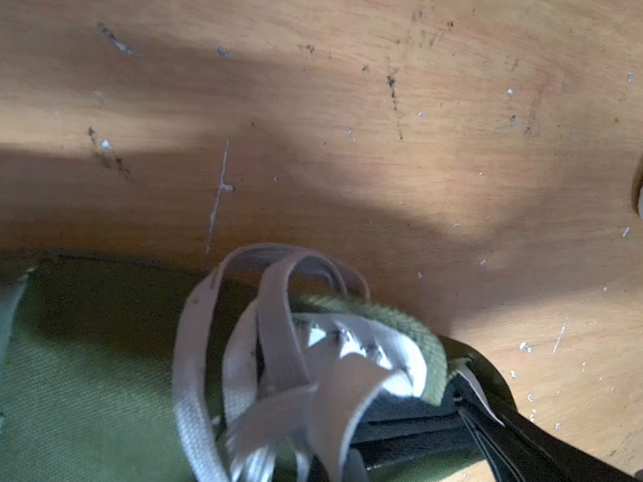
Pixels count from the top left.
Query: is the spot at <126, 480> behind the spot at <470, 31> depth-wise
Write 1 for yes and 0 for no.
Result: 0
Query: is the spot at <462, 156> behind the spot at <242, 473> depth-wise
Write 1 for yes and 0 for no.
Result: 1
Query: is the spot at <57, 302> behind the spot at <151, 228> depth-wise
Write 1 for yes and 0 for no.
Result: 0
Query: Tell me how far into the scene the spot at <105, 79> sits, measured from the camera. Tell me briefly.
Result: 0.125 metres from the camera.
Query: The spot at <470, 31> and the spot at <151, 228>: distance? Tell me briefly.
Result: 0.165 metres
